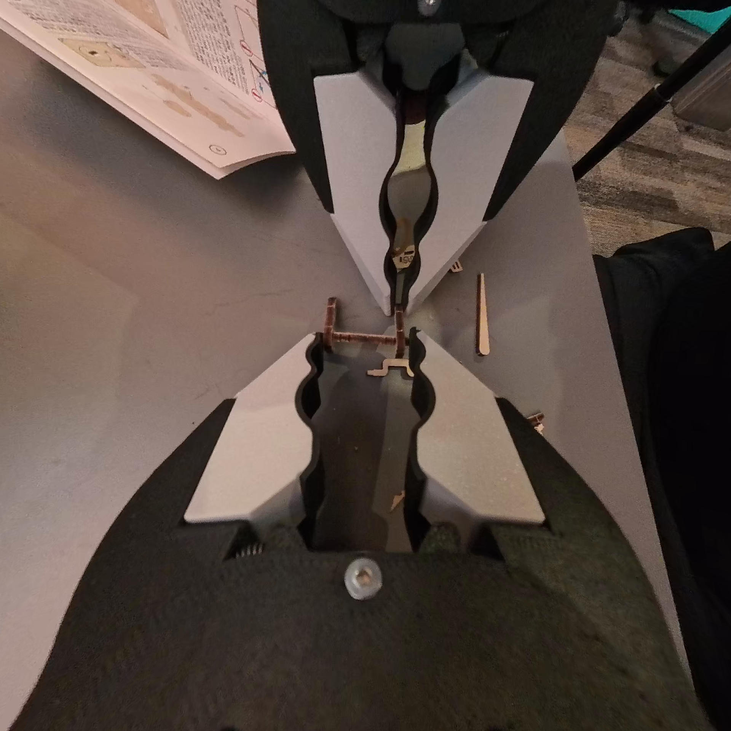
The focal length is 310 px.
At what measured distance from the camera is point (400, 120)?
3.73 inches

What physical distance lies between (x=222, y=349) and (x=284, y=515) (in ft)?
0.333

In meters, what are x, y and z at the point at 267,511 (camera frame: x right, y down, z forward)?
(-0.020, 0.030, 0.064)

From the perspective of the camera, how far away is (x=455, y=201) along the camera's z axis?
11.1 cm

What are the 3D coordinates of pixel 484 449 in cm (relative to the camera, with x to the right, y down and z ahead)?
(3.0, 2.1, 7.6)

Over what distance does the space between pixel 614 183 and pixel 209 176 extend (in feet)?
6.089

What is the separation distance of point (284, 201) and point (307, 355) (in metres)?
0.110

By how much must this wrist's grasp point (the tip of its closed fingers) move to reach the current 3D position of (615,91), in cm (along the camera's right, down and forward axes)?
(127.7, -138.6, 141.5)

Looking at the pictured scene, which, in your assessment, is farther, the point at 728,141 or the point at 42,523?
the point at 728,141

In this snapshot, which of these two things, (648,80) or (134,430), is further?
(648,80)

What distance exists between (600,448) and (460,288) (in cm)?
12.8

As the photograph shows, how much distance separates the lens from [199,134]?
0.126 meters

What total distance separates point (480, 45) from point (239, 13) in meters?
0.125

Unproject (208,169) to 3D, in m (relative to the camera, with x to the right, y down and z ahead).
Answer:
(-0.063, -0.078, 0.123)

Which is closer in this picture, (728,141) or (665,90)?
(665,90)

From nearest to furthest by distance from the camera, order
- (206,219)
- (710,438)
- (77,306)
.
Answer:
(77,306)
(206,219)
(710,438)

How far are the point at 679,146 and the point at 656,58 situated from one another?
627 mm

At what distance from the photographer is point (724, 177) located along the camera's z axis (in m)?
1.621

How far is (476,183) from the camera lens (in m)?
0.106

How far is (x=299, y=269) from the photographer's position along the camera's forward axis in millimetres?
166

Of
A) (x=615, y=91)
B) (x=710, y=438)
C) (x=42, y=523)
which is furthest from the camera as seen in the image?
(x=615, y=91)

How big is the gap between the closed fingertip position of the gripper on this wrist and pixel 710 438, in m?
0.226

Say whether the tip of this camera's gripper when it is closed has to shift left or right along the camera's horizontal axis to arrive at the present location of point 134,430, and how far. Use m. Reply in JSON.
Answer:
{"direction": "left", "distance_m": 0.098}

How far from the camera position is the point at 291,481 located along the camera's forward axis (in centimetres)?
6.8

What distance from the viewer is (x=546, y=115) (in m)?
0.090

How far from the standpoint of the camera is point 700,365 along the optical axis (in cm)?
20.9

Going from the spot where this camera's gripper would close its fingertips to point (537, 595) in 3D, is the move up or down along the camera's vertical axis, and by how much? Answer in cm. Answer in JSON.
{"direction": "down", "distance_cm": 5.1}
